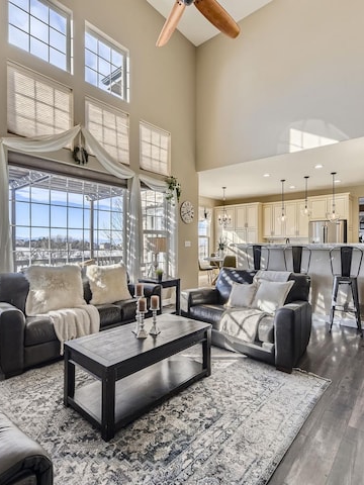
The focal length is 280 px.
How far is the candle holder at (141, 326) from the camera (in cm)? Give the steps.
Opposite edges: (138, 311), (141, 338)
Physical size: about 22.5 cm
Size in the image = sqrt((141 - 138)^2 + (338 - 311)^2) = 27 px
Depth = focal length * physical size / size in the image = 280 * 22.5 / 27 = 233.3 cm
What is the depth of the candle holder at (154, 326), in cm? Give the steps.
Opposite edges: (157, 309), (153, 336)
Physical size: about 22.7 cm
Size in the image = sqrt((157 - 153)^2 + (336 - 309)^2) = 27 px
Depth = focal length * physical size / size in the image = 280 * 22.7 / 27 = 235.4 cm
